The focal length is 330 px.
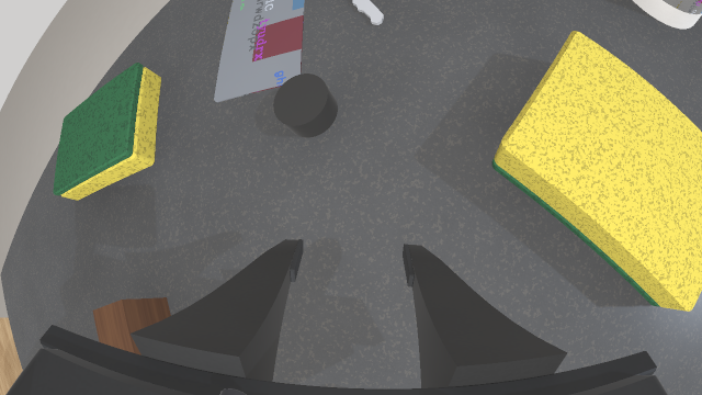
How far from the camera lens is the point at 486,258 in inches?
4.70

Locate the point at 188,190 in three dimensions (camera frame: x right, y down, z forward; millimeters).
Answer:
(-88, -4, 165)

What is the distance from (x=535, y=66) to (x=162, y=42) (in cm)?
24.4

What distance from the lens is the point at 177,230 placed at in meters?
0.162

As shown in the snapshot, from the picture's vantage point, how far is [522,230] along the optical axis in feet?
0.385

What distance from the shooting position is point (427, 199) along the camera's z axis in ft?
0.428

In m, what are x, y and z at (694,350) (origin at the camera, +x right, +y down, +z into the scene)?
(0.157, 0.070, 0.080)

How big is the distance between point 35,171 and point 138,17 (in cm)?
137.4

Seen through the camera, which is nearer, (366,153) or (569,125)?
(569,125)

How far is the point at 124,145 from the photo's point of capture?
0.506 ft

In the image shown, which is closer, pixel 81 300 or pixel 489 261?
pixel 489 261

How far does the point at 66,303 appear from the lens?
186mm

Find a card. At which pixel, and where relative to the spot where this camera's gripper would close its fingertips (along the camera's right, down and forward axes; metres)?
(260, 47), offset (-0.052, -0.100, 0.069)

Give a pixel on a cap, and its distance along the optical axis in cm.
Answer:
(305, 105), 13.7 cm

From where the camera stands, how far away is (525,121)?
3.86 inches

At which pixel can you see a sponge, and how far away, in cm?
(613, 169), 8.6 cm

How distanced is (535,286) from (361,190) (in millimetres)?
81

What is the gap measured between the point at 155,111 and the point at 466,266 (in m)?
0.196

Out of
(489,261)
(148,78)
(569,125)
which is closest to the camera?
(569,125)

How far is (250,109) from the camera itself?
163mm

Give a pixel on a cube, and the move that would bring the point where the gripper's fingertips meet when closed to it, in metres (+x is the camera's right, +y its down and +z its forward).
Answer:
(128, 320), offset (-0.106, 0.043, 0.024)
